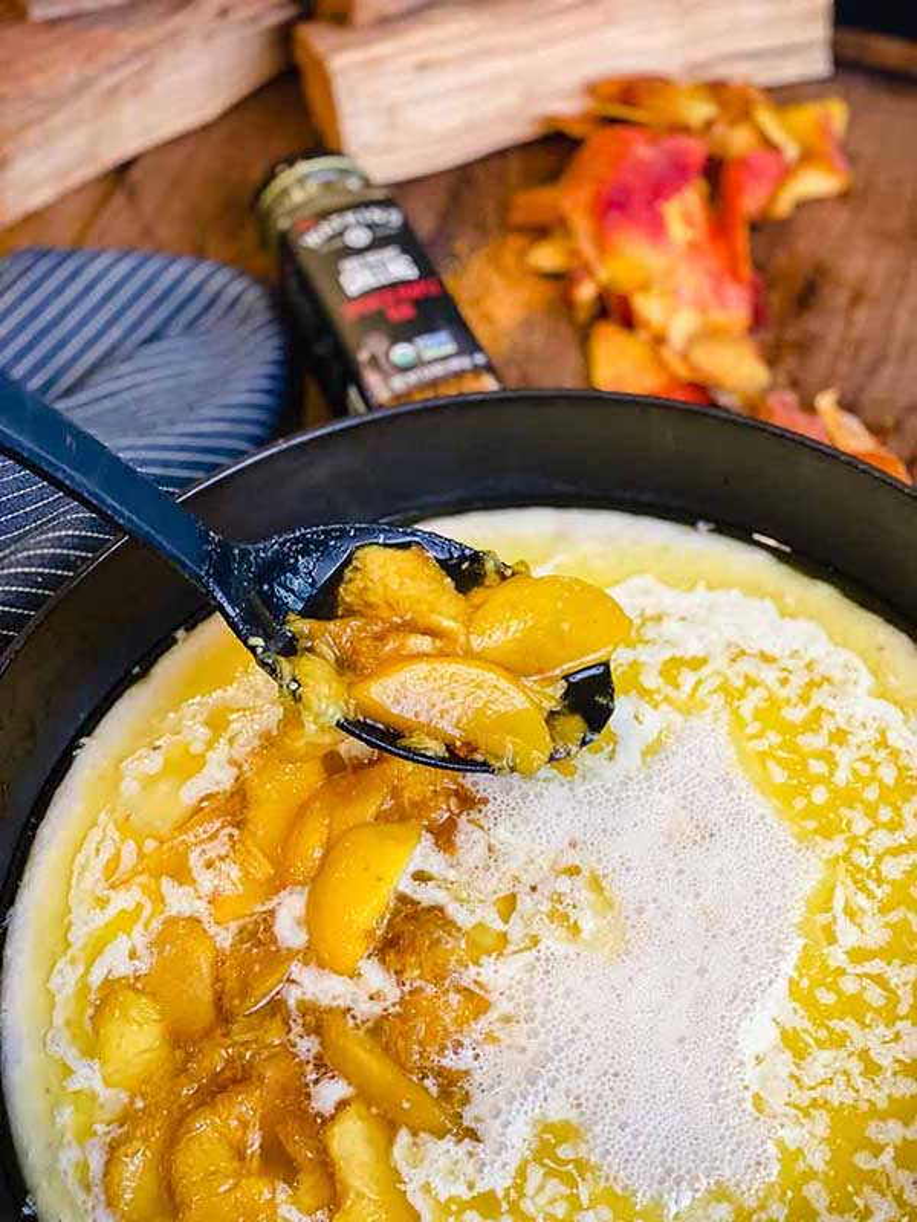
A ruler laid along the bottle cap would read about 4.0cm.
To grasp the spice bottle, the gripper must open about 5.2cm.
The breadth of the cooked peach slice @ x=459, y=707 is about 2.4cm.
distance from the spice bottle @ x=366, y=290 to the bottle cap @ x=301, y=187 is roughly 6.0cm
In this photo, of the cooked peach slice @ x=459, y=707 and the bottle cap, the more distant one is the bottle cap.
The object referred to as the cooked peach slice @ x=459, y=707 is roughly 5.5cm long.
